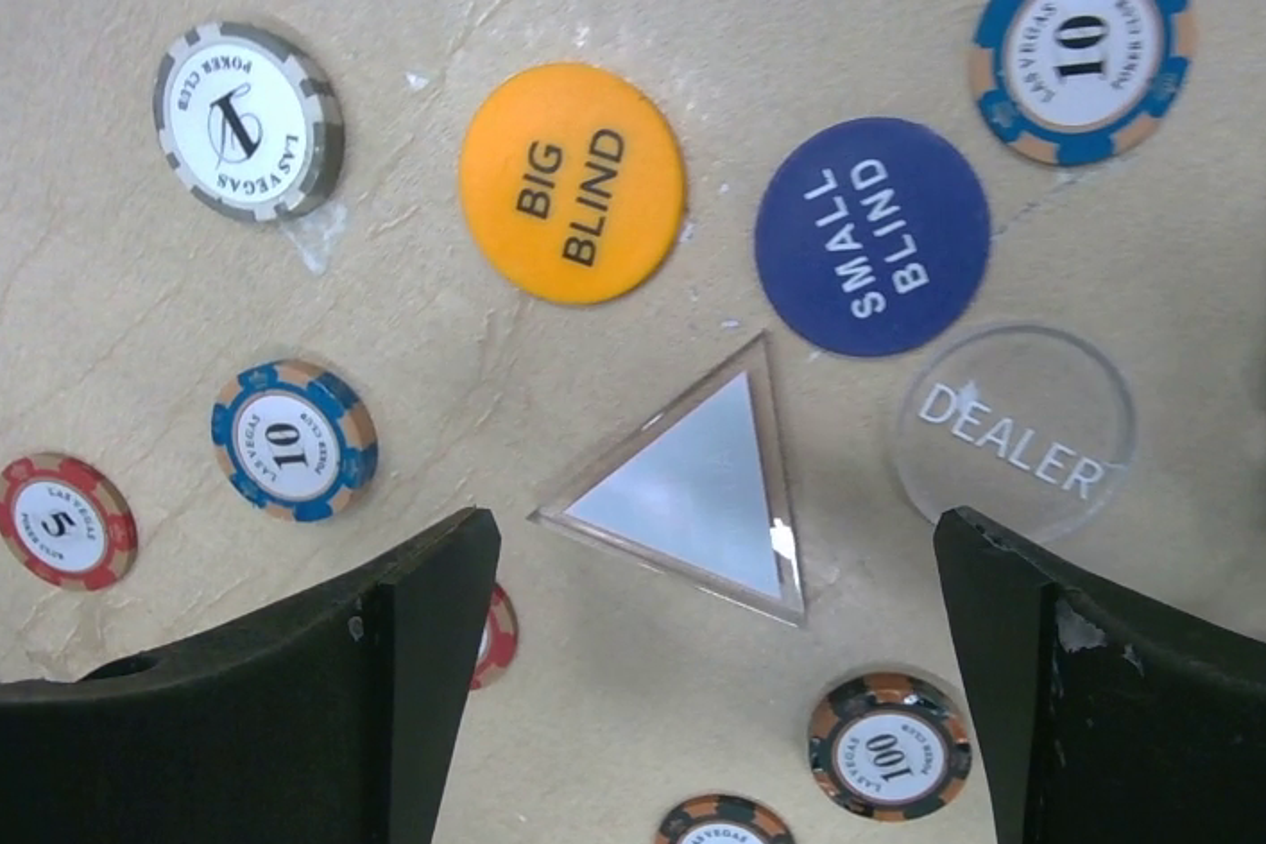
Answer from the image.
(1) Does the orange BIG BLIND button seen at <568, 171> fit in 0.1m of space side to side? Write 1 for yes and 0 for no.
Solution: 1
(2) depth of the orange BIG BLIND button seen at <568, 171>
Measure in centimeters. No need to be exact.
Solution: About 16cm
